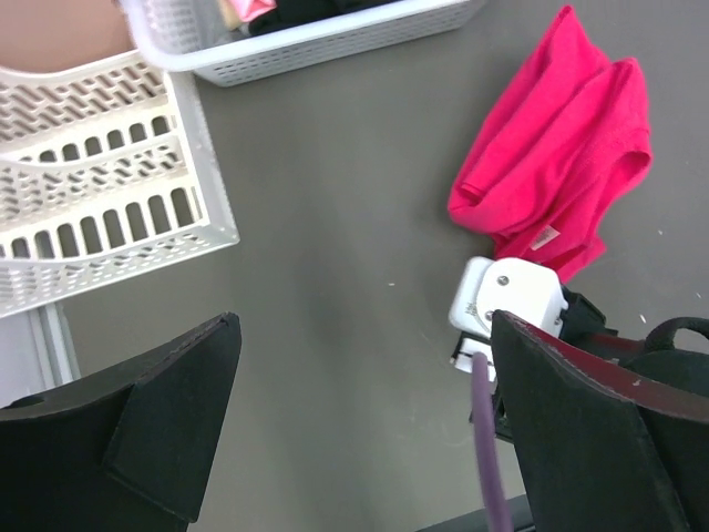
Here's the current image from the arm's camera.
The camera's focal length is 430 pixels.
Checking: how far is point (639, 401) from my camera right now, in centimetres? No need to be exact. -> Approx. 7cm
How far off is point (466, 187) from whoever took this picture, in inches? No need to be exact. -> Approx. 15in
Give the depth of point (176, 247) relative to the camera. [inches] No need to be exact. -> Approx. 15in
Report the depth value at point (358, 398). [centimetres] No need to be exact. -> Approx. 42cm
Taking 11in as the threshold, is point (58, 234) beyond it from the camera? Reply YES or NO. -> YES
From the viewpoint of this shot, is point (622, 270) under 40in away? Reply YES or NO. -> YES
